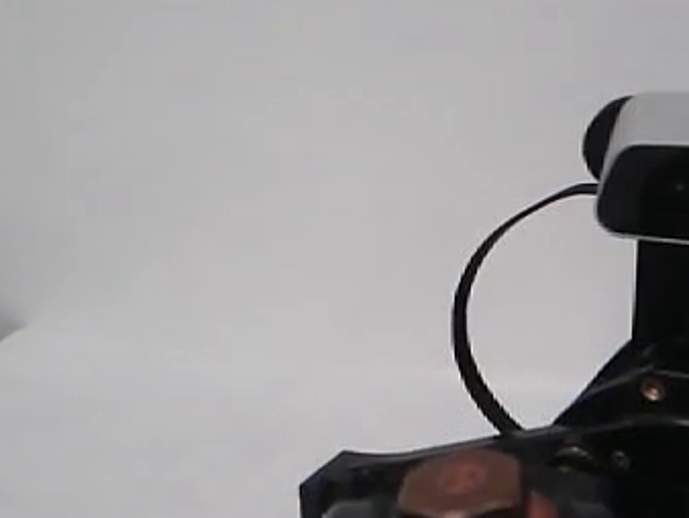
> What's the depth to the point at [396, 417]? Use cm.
69.4
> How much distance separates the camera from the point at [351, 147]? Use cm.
75.9
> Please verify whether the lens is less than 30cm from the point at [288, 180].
No.
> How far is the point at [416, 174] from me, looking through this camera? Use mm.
749
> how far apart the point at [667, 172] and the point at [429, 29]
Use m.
0.550
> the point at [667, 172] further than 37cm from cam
No.
